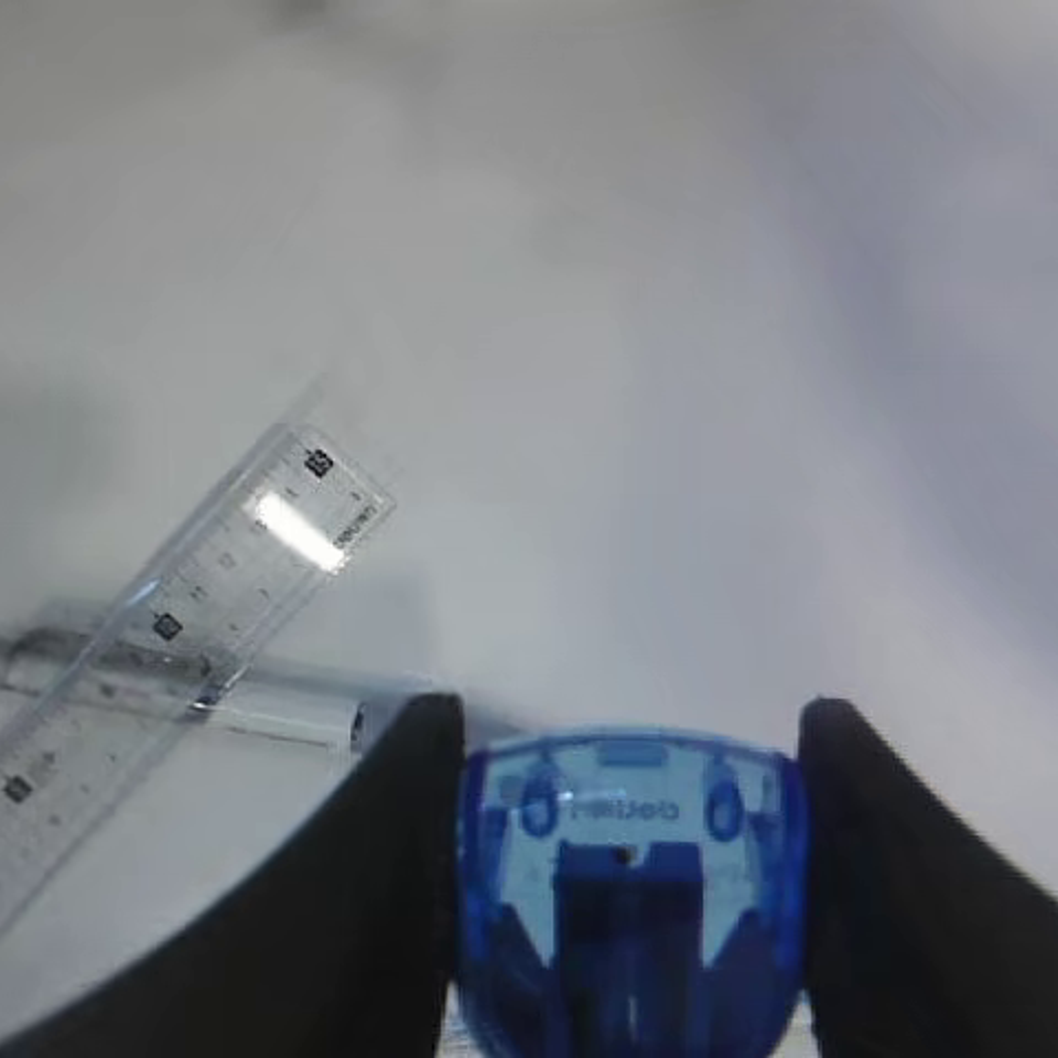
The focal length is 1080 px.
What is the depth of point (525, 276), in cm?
26.4
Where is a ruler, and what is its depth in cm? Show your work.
Pixel: (283, 523)
Edge pixels: (55, 680), (151, 768)
Apparent size = √((151 - 55)² + (768 - 680)²) = 130 px
Real size ≈ 2.9 cm
Distance = focal length × real size / apparent size = 1080 × 2.9 / 130 = 24.1 cm
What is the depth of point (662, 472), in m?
0.260
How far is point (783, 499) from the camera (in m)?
0.261
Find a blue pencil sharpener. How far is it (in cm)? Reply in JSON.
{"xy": [631, 858], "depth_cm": 10.6}
